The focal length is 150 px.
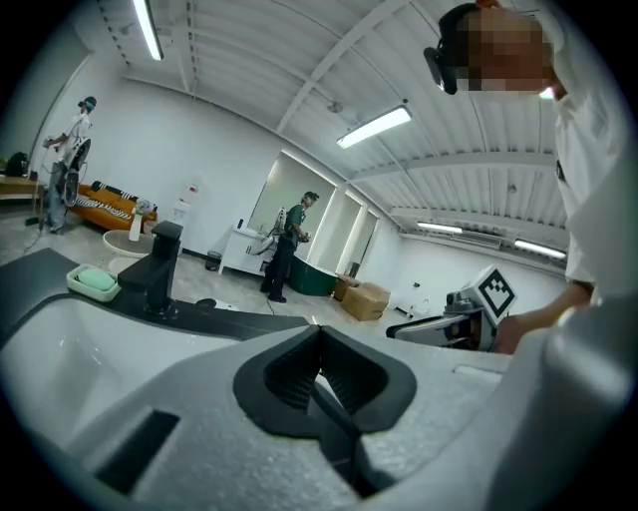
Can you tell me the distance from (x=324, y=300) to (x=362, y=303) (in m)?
0.772

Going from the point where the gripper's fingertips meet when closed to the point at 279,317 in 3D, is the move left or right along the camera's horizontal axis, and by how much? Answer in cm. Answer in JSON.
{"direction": "left", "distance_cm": 12.6}

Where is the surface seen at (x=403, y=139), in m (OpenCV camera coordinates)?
(1.224, -1.652, 1.738)

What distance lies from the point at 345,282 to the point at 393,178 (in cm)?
249.4

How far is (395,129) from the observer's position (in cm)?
163.3

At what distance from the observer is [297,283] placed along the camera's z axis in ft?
9.492

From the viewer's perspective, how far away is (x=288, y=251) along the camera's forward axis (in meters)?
2.130

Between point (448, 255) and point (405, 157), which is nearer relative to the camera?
point (405, 157)

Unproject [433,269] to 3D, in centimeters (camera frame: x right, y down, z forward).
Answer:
(328.5, 54.9, 374.5)

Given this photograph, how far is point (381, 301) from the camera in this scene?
2764 millimetres

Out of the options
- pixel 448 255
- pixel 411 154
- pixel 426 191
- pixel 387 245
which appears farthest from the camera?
pixel 387 245

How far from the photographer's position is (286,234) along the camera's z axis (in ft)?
6.953

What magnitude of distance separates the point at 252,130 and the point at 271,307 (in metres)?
3.135

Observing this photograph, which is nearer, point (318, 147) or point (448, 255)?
point (318, 147)

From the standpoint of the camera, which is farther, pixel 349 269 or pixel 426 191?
pixel 349 269

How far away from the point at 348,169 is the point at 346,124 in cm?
131.5

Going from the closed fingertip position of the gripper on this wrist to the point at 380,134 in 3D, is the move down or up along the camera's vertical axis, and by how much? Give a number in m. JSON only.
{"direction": "up", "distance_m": 1.832}

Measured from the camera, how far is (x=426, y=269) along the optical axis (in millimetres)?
3925

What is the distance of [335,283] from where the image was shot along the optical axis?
11.055ft

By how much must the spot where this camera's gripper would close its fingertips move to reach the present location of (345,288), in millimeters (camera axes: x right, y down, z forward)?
(551, 785, 3127)

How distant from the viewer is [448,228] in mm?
2879

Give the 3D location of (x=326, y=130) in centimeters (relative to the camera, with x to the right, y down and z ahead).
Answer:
(10.9, -210.1, 218.9)

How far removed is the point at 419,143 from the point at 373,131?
0.802 metres

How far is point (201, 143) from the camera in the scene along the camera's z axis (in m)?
1.848

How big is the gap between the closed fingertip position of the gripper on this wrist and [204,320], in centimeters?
31.1

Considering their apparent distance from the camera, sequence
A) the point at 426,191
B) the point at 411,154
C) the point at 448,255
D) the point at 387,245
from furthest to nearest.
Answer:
the point at 387,245, the point at 448,255, the point at 426,191, the point at 411,154

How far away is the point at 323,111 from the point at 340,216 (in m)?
2.370
